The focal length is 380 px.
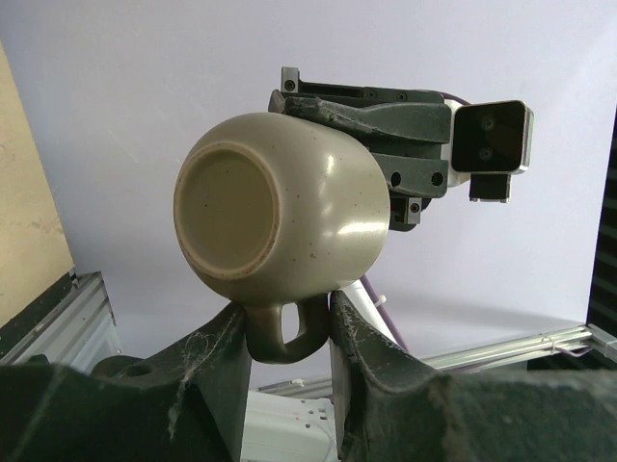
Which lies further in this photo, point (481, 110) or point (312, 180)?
point (481, 110)

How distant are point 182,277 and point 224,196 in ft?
1.871

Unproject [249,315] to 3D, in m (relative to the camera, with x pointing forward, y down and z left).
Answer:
(0.117, 0.025, 0.020)

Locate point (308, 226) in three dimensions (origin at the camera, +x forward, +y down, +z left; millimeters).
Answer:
(102, -2, 1)

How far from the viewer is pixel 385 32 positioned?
567 mm

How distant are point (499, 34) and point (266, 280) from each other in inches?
25.84

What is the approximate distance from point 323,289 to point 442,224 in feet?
1.945

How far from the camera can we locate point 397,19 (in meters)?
0.565

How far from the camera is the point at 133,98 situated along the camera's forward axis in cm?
54.2

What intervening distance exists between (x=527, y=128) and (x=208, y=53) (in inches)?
18.65

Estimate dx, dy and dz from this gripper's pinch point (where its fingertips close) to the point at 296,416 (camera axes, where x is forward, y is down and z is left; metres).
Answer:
(0.229, 0.159, 0.009)

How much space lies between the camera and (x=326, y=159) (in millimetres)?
109

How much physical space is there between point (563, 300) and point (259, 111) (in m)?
0.690

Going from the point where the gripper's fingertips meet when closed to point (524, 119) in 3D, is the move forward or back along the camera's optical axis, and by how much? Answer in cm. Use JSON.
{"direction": "forward", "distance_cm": 6.7}

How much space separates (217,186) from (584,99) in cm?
74.6

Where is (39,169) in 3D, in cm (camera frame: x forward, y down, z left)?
(49.9, -8.7, 37.0)

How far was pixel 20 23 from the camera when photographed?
489mm

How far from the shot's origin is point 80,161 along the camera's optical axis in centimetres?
55.2

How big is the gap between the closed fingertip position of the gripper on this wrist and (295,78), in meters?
0.126

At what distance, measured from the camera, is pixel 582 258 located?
722 mm

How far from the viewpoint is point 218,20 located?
1.757ft

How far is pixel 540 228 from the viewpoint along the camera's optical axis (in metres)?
0.690

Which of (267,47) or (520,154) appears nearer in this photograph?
(520,154)

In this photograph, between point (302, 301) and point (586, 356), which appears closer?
point (302, 301)

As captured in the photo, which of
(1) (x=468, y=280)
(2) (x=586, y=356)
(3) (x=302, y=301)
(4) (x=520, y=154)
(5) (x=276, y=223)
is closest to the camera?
(5) (x=276, y=223)

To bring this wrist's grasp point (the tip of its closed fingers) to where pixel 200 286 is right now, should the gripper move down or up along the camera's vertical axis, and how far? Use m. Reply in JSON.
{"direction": "down", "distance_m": 0.065}

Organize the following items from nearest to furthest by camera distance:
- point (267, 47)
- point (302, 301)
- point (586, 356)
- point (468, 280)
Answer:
point (302, 301)
point (267, 47)
point (468, 280)
point (586, 356)
